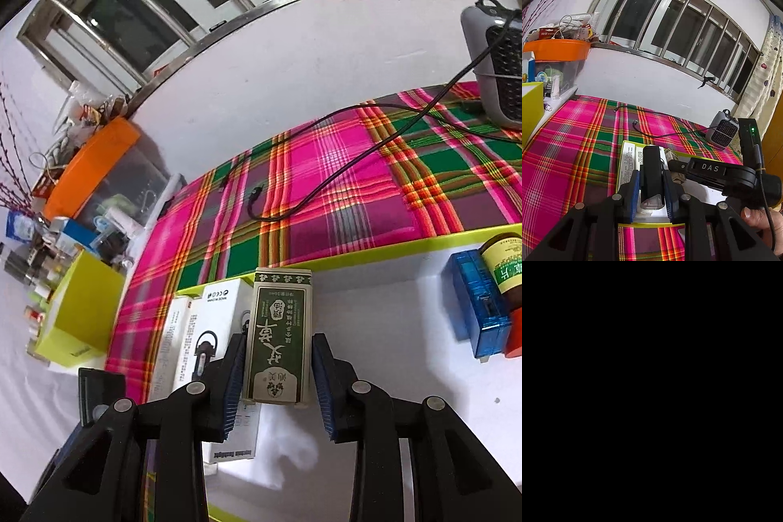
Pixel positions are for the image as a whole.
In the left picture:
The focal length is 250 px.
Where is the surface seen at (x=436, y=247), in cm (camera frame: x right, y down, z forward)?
(8.6, -0.8, 10.0)

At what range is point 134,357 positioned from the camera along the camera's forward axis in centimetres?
25.0

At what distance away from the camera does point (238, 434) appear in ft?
0.364

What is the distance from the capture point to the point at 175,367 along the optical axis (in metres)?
0.150

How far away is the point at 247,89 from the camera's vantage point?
1.397 ft

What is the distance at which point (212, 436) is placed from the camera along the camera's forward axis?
6.3 cm

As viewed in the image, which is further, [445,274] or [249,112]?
[249,112]

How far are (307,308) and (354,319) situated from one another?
0.111ft

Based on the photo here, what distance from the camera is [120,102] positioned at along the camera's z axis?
395 millimetres

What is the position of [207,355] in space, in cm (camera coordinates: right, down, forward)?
(-3.0, 5.0, 12.5)

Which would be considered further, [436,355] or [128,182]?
[128,182]

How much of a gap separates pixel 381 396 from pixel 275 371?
0.168 ft

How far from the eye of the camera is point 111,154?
0.387m

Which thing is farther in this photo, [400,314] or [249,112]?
[249,112]

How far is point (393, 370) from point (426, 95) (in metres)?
0.332

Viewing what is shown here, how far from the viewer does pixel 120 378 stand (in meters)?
0.104

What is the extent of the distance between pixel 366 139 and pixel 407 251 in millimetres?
176
